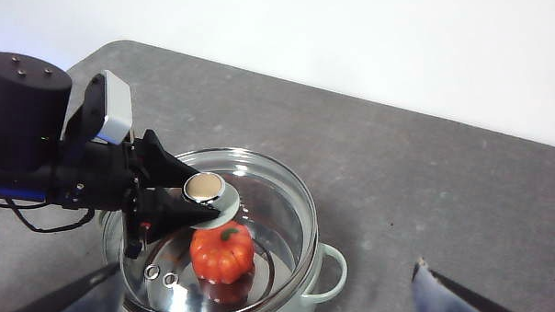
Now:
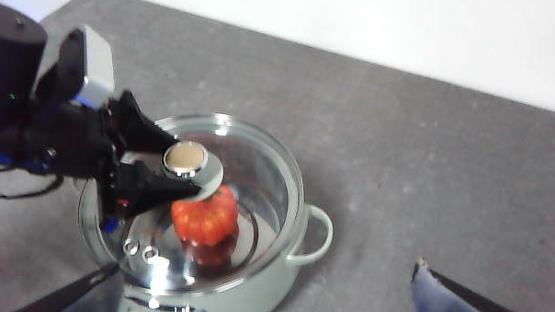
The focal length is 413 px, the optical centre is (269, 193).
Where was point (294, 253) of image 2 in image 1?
[309, 292]
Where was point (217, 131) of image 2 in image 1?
[235, 172]
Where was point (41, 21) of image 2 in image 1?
[69, 70]
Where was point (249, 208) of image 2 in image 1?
[265, 246]
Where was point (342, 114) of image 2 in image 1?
[354, 154]
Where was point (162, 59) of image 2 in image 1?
[181, 104]
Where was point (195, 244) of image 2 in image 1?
[212, 282]
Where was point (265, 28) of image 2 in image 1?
[278, 74]
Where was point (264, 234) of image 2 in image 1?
[279, 272]
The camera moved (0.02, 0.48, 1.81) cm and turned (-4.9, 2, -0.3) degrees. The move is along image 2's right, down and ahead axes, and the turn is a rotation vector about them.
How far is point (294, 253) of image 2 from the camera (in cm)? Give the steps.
Match in image 1: (309, 292)
Lens distortion: small
Without the rotation = (309, 292) rotated by (4.9, -2, 0.3) degrees = (294, 255)
Shift in y = 255 − 253 = 2 px, too small to triangulate
Depth ≈ 42.4 cm
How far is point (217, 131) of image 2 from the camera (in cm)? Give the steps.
Match in image 1: (235, 172)
Lens distortion: small
Without the rotation = (235, 172) rotated by (4.9, -2, 0.3) degrees = (220, 136)
Shift in y = 136 − 131 = 5 px, too small to triangulate
Depth ≈ 51.0 cm
